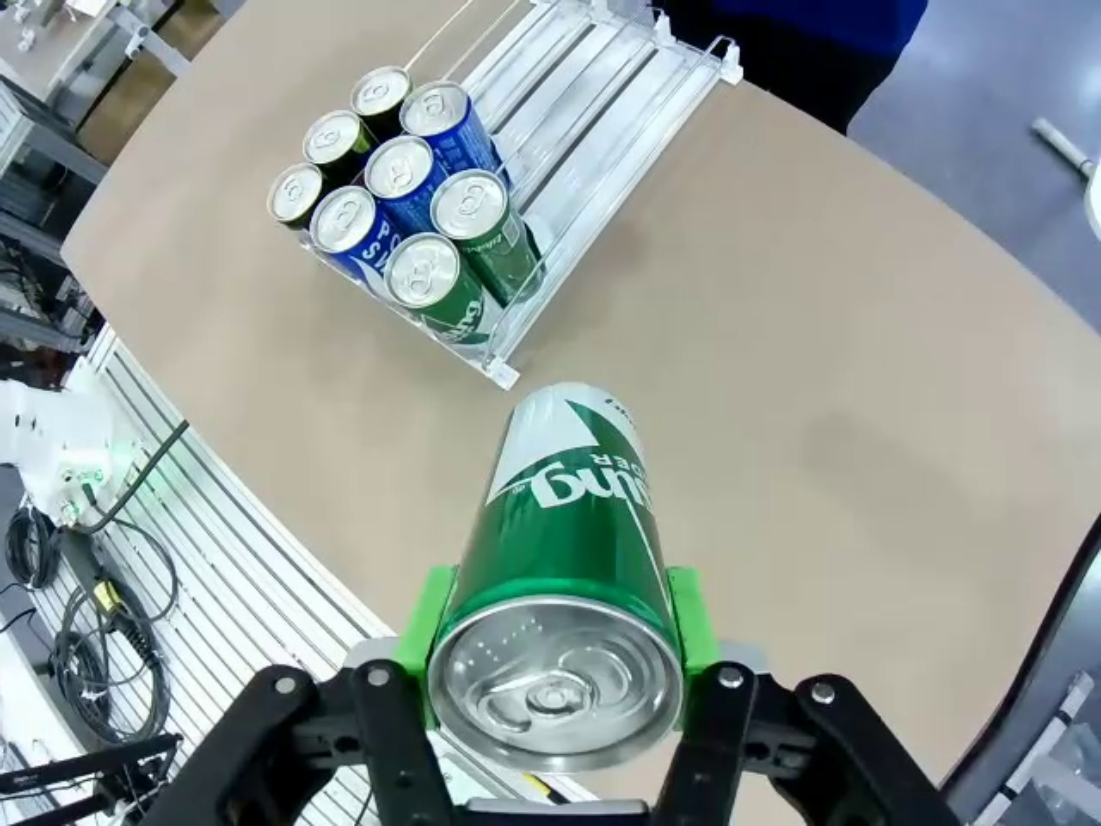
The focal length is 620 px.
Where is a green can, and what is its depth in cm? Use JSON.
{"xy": [475, 215], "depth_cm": 38.1}
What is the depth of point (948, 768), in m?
0.395
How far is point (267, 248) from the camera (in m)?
0.579
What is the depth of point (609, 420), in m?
0.186
